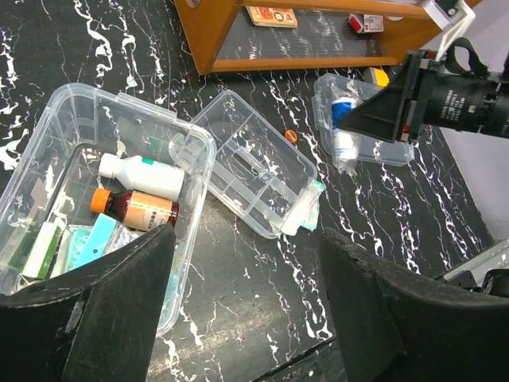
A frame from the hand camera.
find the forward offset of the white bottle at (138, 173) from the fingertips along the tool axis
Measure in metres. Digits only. 0.181
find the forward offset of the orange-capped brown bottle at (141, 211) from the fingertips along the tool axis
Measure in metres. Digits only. 0.136
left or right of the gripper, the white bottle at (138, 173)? left
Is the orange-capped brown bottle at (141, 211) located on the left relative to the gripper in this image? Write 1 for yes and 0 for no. 1
